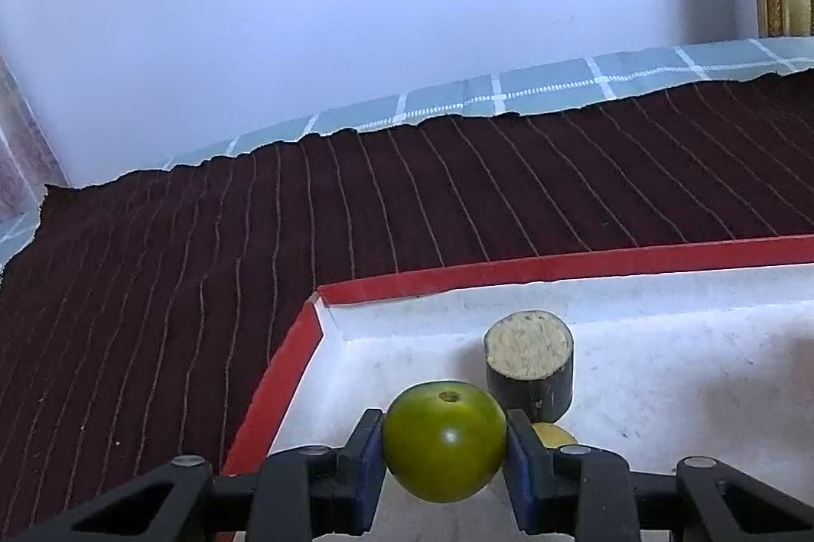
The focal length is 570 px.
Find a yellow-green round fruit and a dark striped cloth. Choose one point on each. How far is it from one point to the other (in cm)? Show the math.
Yellow-green round fruit: pixel (442, 431), depth ≈ 12.7 cm
Dark striped cloth: pixel (132, 331), depth ≈ 32.5 cm
Difference across the image ≈ 19.8 cm
Depth difference = 32.5 - 12.7 = 19.8 cm
Straight-line distance = √(difference across the image² + depth difference²) = √(19.8² + 19.8²) = 28.0 cm
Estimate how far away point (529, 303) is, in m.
0.240
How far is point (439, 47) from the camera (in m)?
0.732
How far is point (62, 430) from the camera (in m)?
0.269
